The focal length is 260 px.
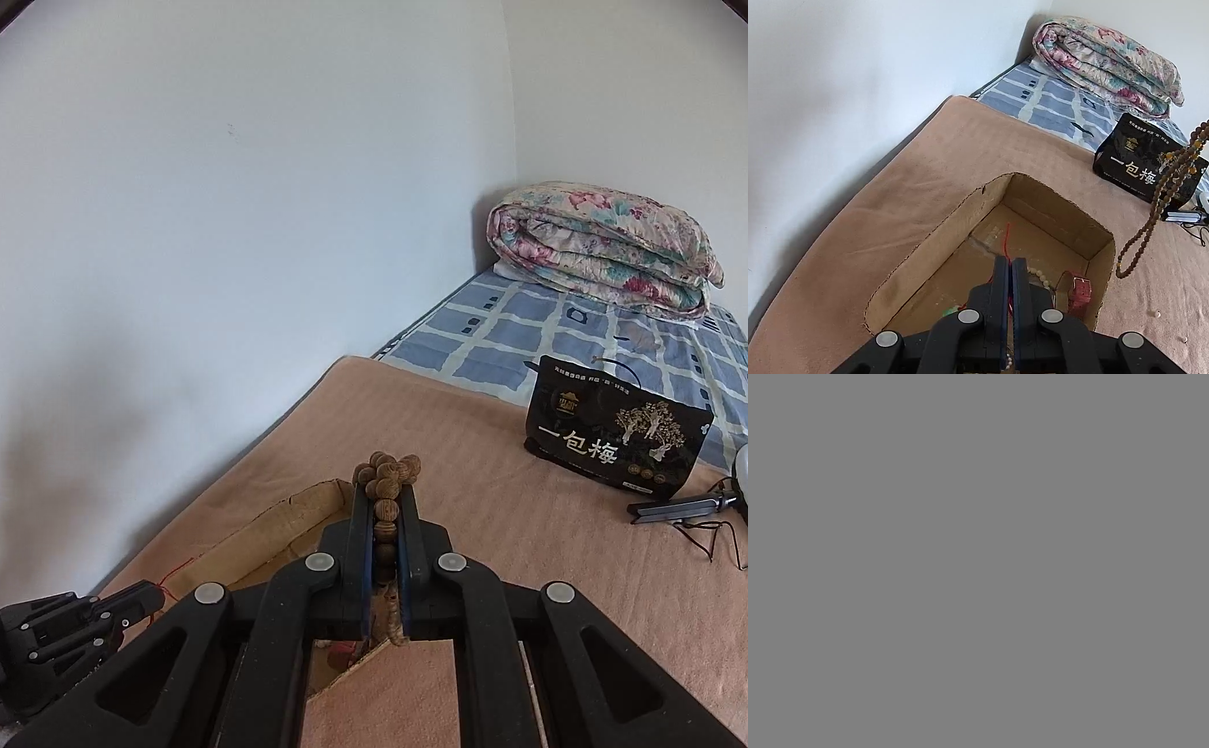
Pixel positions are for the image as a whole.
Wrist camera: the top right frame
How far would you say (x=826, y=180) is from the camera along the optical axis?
11.02 inches

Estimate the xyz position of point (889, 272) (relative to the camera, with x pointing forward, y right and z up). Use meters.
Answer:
(0.260, -0.097, -0.090)

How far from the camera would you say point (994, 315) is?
7.8 cm

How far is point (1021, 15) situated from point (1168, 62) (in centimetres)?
66.7

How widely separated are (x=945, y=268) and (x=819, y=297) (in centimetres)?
14.6

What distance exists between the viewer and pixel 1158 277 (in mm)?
328

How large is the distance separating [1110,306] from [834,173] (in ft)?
1.282

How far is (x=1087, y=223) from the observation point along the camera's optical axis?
0.306 metres

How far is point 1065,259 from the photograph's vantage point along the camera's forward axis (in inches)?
12.53

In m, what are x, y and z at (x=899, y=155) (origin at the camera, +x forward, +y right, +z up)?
(0.396, -0.125, 0.050)

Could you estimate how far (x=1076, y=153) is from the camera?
535 mm

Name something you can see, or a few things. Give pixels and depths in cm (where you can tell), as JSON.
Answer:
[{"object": "open cardboard box", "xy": [939, 236], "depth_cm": 24.7}, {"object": "black snack bag", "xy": [1141, 164], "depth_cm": 44.5}, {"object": "green pendant", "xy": [949, 310]}, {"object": "red watch strap", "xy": [1079, 289], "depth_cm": 22.7}, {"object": "cream bead bracelet", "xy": [1041, 276]}, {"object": "red cord", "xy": [1005, 238]}]

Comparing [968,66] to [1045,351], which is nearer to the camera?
[1045,351]

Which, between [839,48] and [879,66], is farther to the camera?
[879,66]

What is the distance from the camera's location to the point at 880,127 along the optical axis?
1.176ft

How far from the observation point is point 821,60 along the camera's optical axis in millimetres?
197

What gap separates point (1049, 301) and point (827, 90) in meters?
0.272
